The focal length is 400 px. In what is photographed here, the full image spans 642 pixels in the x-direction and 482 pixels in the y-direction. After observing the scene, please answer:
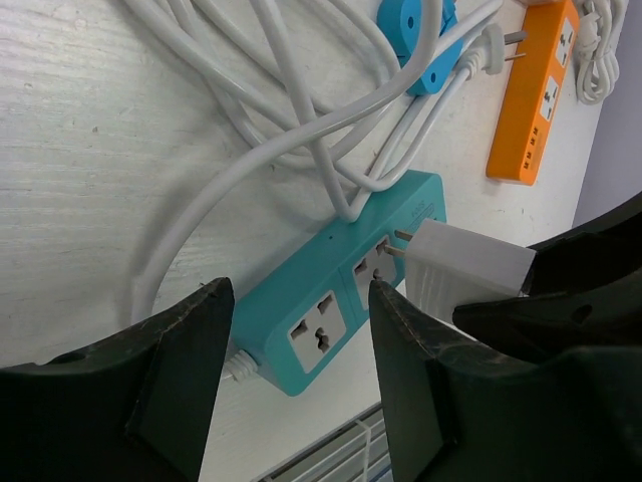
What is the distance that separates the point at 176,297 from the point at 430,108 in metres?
0.211

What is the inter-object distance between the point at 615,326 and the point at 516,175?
26.2 centimetres

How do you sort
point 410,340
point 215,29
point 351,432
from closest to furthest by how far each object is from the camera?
point 410,340
point 215,29
point 351,432

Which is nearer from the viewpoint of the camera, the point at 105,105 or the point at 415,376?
the point at 415,376

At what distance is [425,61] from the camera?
14.6 centimetres

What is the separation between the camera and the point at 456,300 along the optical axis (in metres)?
0.198

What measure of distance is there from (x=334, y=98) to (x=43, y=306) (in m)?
0.164

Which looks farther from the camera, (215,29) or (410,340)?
(215,29)

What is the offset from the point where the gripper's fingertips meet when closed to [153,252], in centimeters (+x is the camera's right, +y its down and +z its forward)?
(-6.0, -1.4, 1.2)

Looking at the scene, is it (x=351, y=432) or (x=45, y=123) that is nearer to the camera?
(x=45, y=123)

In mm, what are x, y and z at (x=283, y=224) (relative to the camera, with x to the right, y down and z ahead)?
(-16, -11, 207)

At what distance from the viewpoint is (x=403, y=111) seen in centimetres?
25.8

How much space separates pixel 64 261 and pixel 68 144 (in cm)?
4.1

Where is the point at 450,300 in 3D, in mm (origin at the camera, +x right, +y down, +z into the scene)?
(70, 29, 201)

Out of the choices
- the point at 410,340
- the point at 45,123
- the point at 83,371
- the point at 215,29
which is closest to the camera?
the point at 83,371

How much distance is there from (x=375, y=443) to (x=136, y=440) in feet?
1.063

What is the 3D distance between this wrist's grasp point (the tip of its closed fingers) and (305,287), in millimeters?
44

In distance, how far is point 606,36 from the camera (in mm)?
416

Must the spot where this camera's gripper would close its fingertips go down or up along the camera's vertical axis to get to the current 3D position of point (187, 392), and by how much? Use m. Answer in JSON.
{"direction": "down", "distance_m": 0.020}

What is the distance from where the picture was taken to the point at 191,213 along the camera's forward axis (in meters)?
0.143

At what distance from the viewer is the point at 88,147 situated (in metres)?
0.135

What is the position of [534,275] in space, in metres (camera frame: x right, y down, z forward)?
(0.108, 0.015, 0.192)

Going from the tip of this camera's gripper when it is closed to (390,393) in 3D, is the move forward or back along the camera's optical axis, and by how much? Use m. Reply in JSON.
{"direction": "back", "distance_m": 0.042}

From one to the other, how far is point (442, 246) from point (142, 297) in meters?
0.138

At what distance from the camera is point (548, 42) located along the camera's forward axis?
0.338m

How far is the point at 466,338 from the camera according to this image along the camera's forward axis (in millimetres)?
89

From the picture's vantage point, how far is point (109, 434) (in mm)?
64
